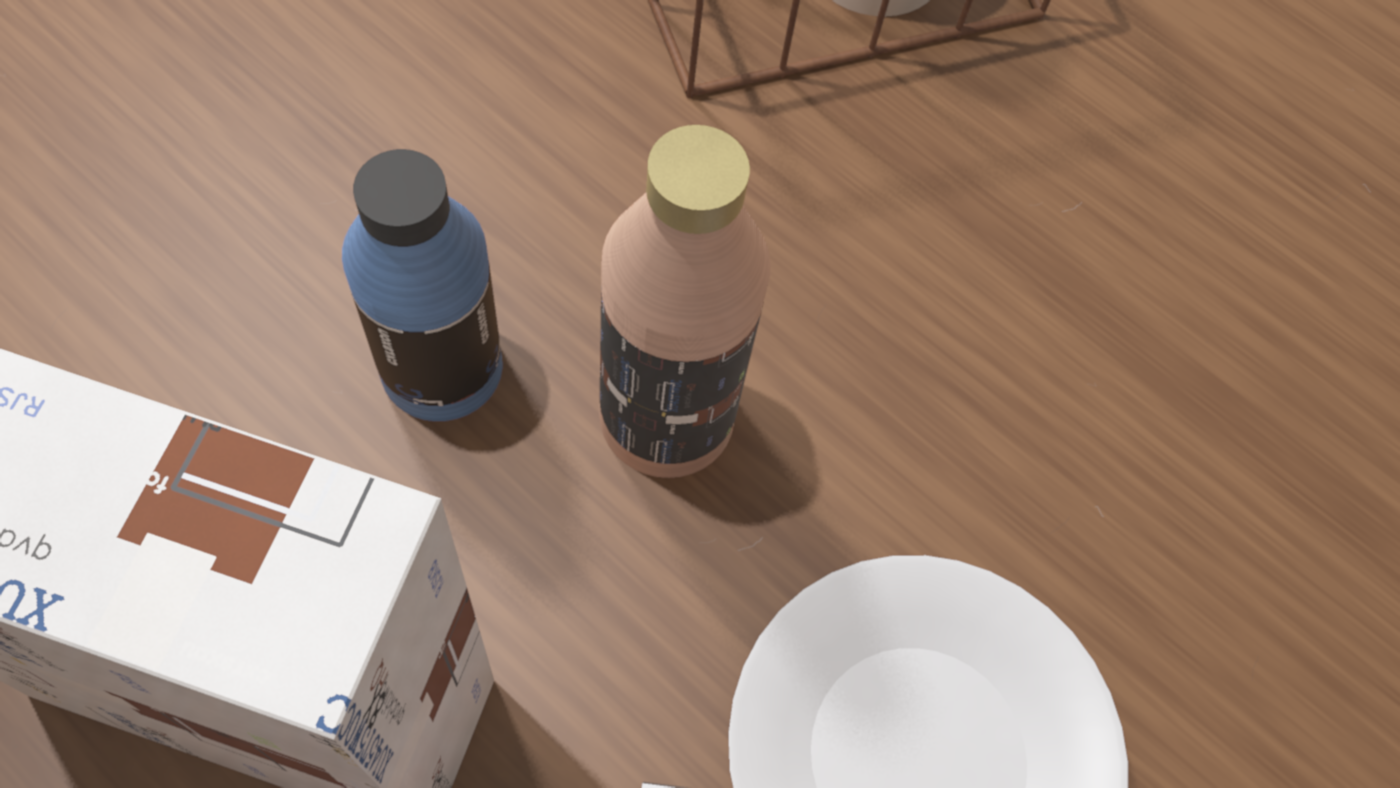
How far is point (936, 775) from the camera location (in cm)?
48.8

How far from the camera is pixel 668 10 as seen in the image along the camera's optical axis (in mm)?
638

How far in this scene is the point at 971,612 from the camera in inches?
19.93

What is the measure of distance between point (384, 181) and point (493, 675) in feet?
0.622

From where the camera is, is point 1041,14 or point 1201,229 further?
point 1041,14

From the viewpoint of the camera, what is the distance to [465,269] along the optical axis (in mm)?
456

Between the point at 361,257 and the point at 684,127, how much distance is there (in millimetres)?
129

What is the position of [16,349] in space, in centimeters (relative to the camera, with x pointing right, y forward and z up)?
(-28.0, 53.7, 1.8)

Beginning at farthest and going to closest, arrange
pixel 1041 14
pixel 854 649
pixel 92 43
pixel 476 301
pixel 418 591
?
pixel 1041 14 > pixel 92 43 > pixel 854 649 > pixel 476 301 > pixel 418 591

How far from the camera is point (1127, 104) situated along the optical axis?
63.4 centimetres

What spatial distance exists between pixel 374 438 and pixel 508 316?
0.253 ft

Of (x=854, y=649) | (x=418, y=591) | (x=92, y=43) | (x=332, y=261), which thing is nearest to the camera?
(x=418, y=591)

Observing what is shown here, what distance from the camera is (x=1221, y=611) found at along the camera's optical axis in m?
0.528

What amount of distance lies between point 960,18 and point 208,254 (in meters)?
0.364

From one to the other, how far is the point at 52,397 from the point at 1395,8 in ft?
2.154

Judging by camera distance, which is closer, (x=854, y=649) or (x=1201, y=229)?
(x=854, y=649)

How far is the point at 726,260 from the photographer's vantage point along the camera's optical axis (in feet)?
1.334

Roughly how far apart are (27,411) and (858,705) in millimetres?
308

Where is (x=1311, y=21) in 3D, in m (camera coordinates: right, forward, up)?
(0.311, 0.666, 0.189)

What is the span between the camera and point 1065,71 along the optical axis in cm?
64.0

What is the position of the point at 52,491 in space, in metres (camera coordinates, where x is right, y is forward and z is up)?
(-0.154, 0.311, -0.023)

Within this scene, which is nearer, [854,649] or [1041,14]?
[854,649]

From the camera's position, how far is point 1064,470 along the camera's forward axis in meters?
0.549
